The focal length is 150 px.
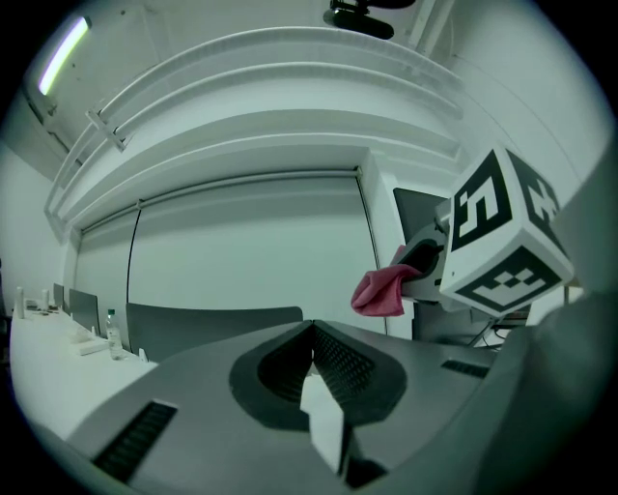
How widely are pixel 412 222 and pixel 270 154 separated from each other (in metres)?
0.82

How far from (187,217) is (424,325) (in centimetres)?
121.6

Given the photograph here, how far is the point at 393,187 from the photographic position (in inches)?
26.09

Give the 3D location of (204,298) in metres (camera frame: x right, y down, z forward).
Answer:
(-0.577, 0.282, 0.684)

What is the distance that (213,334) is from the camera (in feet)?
1.30

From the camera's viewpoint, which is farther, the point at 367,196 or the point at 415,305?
the point at 367,196

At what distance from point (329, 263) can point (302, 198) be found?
16.36 inches

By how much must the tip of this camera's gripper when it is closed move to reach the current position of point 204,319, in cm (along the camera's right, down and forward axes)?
(-36.3, 19.3, 29.6)

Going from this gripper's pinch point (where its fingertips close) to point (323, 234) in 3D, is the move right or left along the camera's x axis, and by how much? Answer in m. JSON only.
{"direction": "right", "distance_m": 0.072}

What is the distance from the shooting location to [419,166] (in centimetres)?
76.0

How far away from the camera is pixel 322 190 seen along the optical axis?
86.9 centimetres

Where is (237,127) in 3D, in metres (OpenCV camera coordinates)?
(-0.435, -0.735, 0.687)

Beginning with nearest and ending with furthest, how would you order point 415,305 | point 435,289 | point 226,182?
point 435,289, point 415,305, point 226,182

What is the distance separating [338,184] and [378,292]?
0.86m

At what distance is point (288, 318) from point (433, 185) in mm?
1118

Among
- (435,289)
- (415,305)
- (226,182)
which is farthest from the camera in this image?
(226,182)

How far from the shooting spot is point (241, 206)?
0.82 m

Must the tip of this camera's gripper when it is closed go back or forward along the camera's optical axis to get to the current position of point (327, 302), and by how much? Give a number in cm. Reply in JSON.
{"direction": "forward", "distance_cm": 60.0}

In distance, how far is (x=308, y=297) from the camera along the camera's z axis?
713mm

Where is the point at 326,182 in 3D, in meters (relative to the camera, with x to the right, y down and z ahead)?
(0.119, -0.420, 0.888)

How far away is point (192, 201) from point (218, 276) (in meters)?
0.58

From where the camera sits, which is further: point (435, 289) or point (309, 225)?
point (309, 225)

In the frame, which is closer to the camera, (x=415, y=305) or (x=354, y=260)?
(x=415, y=305)

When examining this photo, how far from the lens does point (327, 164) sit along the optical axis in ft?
2.80

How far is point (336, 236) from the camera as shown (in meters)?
0.80

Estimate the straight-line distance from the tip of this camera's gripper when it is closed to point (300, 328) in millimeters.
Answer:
20

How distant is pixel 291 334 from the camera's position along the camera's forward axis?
0.283 feet
